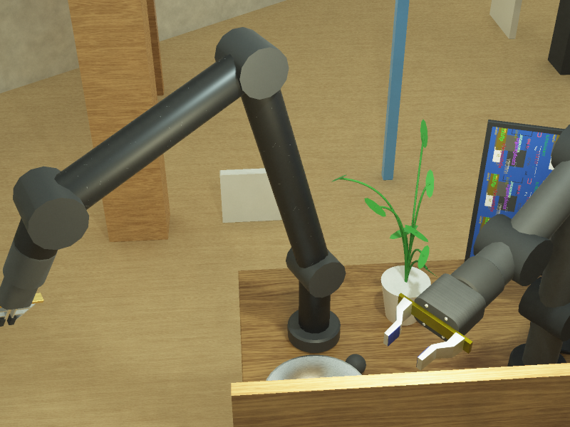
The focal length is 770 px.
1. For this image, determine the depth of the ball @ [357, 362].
The ball @ [357, 362] sits about 1.43 metres away.
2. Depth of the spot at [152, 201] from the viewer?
2.83 metres from the camera.
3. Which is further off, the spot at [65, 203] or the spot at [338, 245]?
My answer is the spot at [338, 245].
